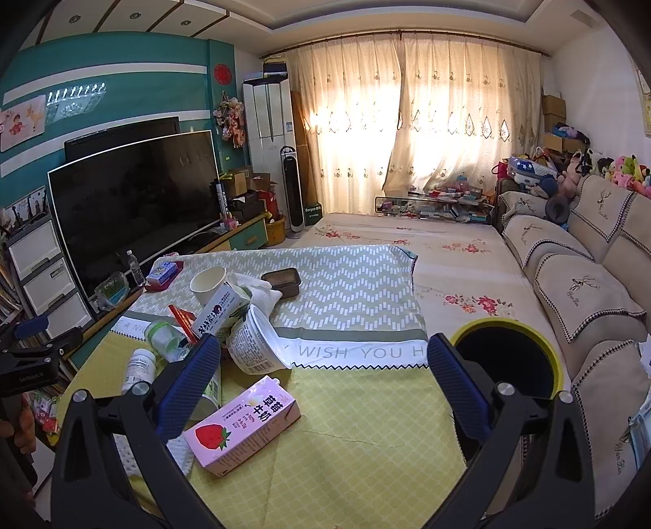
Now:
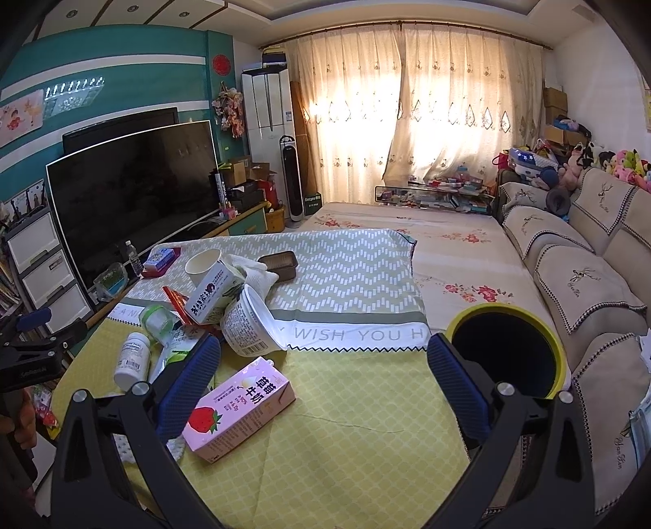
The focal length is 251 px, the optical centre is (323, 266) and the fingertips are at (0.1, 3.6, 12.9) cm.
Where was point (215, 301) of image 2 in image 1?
[221, 322]
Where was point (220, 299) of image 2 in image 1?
[226, 320]
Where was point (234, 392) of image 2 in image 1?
[242, 410]
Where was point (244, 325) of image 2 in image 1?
[251, 345]
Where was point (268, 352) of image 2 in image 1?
[273, 370]
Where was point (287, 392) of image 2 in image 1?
[293, 410]
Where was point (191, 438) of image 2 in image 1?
[201, 454]
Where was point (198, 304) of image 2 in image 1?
[205, 324]
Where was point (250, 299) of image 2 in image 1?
[256, 319]
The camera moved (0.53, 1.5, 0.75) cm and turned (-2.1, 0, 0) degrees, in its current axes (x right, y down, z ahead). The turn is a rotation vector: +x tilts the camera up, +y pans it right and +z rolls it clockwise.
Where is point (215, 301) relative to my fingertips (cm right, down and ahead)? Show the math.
Same point in image 1: (221, 322)
Lens distortion: too large to triangulate
Depth by eye ≈ 25.3 cm
Right of the camera ≈ -11.8 cm
Down from the camera ≈ 3.8 cm
From the fingertips = (right, down, depth) - fingertips = (-11.8, 3.8, 25.3) - (0.1, 3.6, 12.9) = (-11.9, 0.2, 12.4) cm
If I closed now, would that point be between the fingertips? no
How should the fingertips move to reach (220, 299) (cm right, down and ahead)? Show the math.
Same point in image 1: (226, 320)
Lens distortion: too large to triangulate
Depth by eye ≈ 25.9 cm
Right of the camera ≈ -11.4 cm
Down from the camera ≈ 3.7 cm
From the fingertips = (right, down, depth) - fingertips = (-11.4, 3.7, 25.9) - (0.1, 3.6, 12.9) = (-11.5, 0.1, 13.0) cm
If I closed now, would that point be between the fingertips? no
